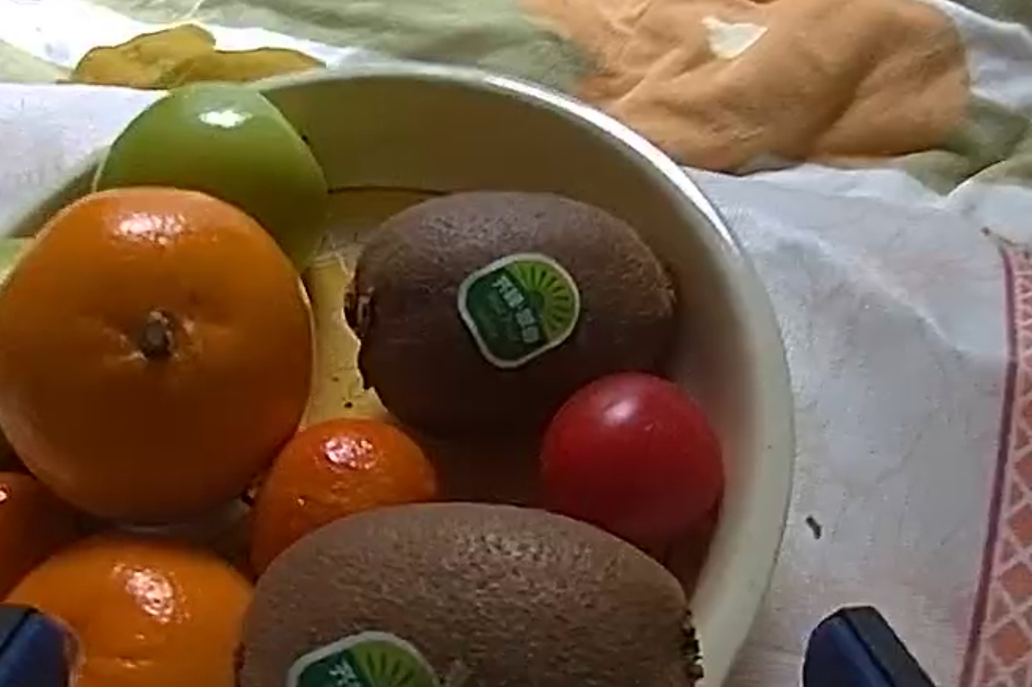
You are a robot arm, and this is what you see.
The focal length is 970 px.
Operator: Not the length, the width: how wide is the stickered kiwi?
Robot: 2.4 inches, roughly.
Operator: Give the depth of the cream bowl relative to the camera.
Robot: The cream bowl sits about 6.5 inches away.
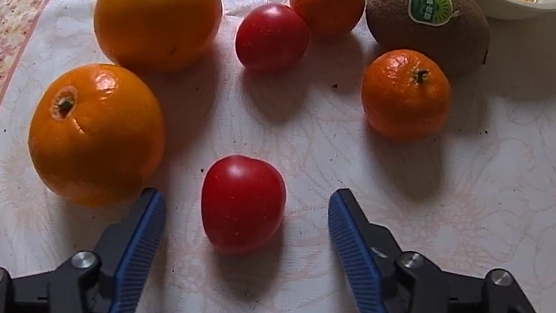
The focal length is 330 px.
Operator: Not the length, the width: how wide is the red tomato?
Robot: 1.1 inches, roughly.
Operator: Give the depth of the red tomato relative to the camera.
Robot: The red tomato sits about 4.1 inches away.
